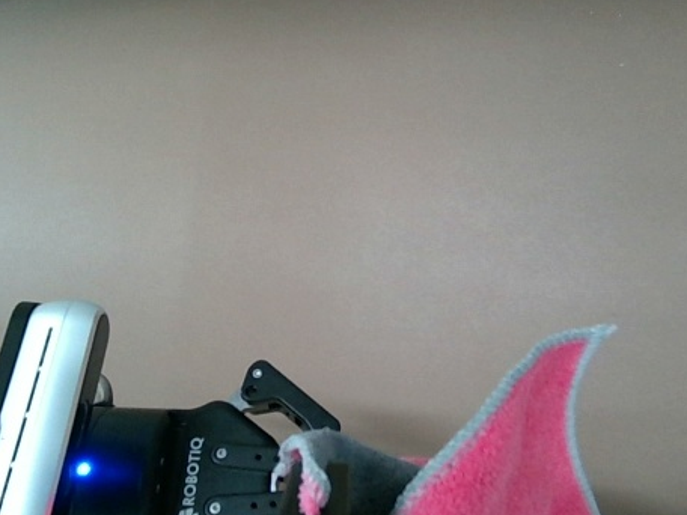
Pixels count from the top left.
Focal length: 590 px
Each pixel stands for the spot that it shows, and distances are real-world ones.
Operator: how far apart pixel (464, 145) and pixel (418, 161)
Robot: That's roughly 4 cm.
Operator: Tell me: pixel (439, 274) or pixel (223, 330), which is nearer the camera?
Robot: I'd say pixel (439, 274).
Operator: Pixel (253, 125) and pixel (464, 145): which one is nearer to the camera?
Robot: Pixel (464, 145) is closer to the camera.
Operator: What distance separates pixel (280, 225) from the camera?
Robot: Approximately 55 cm.
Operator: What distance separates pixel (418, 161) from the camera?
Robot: Around 51 cm.
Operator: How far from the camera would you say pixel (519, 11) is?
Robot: About 49 cm from the camera.
